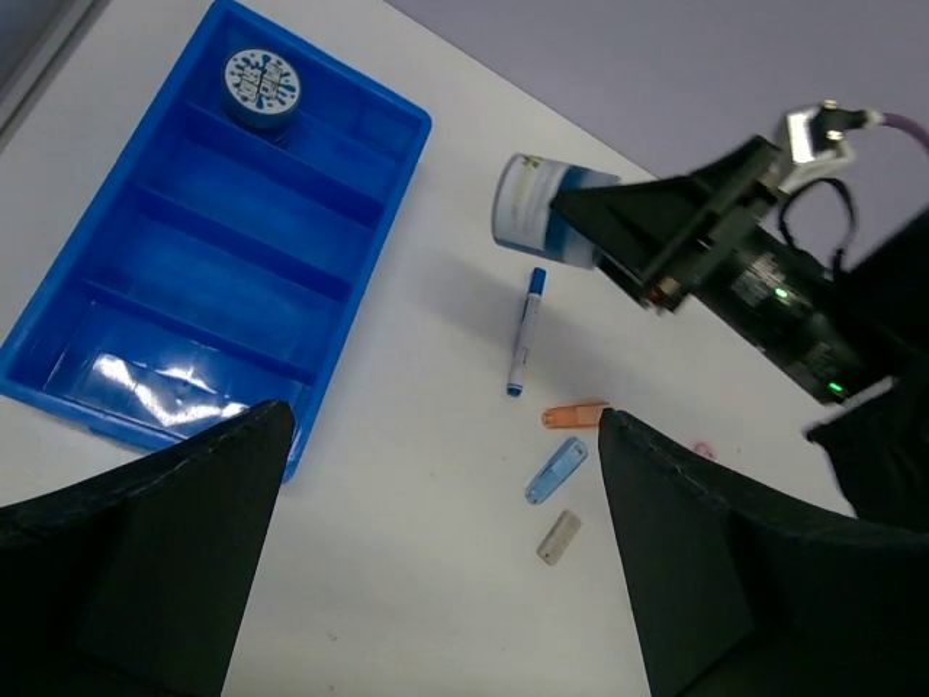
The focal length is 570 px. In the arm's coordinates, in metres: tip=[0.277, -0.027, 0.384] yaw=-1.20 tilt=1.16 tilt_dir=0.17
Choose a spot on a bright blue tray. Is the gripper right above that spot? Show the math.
Bright blue tray: pixel (198, 298)
Going straight down, the gripper lands at: (271, 463)
Gap right in the image ≈ -0.071 m
Gap up in the image ≈ 0.135 m
Image right, in the arm's axes = (cos(yaw), sin(yaw)) = (cos(-1.20), sin(-1.20)) = (0.362, -0.932)
Image up, in the arm's axes = (-sin(yaw), cos(yaw)) = (0.932, 0.362)
Move = gap right · image right + gap up · image up = -0.071 · (0.362, -0.932) + 0.135 · (0.932, 0.362) = (0.100, 0.115) m
New position = tip + move = (0.277, -0.027) + (0.100, 0.115) = (0.377, 0.088) m
Distance to move = √(0.100² + 0.115²) = 0.152 m
Lined up (within 0.02 m)? 0.152 ≥ 0.02, so no
